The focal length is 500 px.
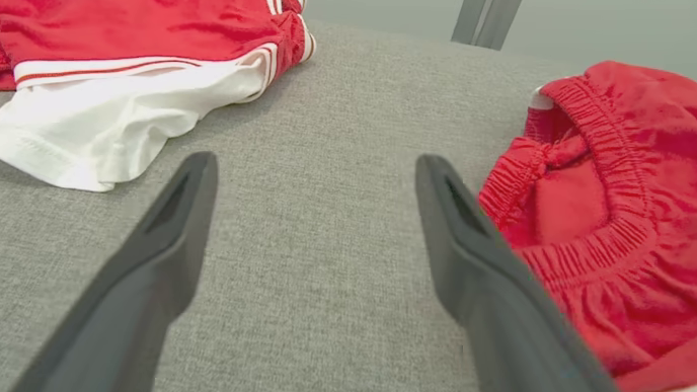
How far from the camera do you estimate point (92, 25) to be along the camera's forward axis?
0.293 m

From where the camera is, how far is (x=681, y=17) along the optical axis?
2.326 feet

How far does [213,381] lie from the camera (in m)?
0.179

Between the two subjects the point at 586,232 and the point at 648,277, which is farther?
the point at 586,232

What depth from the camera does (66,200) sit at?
0.218 m

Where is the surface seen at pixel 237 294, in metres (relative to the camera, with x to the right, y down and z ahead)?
(-0.045, 0.040, 0.202)

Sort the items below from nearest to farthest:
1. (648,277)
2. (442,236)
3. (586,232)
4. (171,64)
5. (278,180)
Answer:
(442,236), (648,277), (586,232), (278,180), (171,64)

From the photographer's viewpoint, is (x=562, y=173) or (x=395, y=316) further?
(x=562, y=173)

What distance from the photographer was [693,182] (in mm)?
233

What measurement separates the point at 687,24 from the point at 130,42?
2.510 feet

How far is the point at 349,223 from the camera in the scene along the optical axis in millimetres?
238

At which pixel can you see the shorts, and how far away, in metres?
(666,230), 0.212 metres

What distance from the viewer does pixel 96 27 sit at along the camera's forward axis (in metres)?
0.292

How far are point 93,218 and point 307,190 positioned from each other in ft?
0.330

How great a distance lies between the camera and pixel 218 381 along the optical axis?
17.9 cm

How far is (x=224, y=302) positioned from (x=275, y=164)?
8.4 centimetres

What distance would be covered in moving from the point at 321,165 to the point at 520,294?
193mm

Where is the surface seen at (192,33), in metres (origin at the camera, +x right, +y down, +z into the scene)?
(-0.102, -0.106, 0.306)
